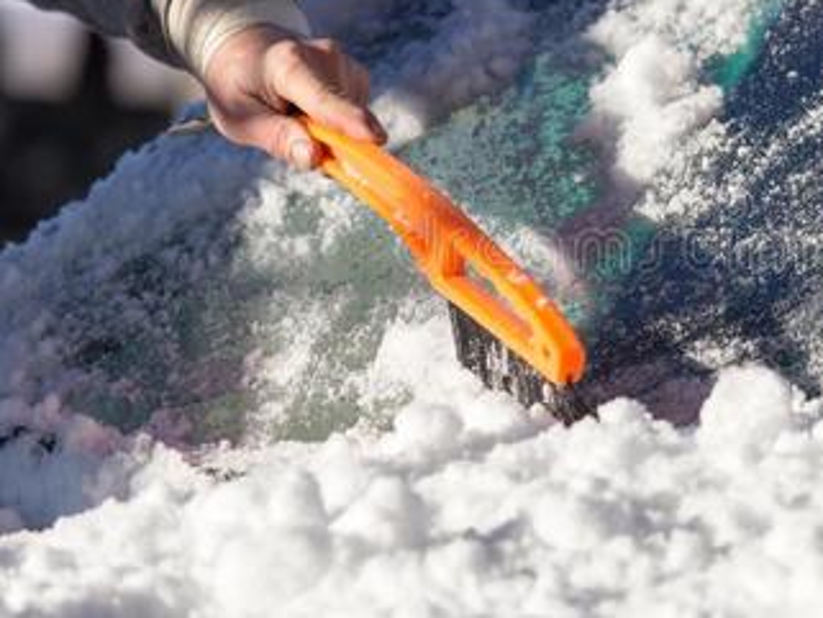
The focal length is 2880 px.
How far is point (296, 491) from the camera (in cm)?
138.1
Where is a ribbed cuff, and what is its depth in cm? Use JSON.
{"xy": [226, 11], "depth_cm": 173.8}
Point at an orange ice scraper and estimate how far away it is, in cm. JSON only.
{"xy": [467, 278], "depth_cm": 159.0}
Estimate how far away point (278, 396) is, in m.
1.66
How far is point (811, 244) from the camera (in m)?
1.57
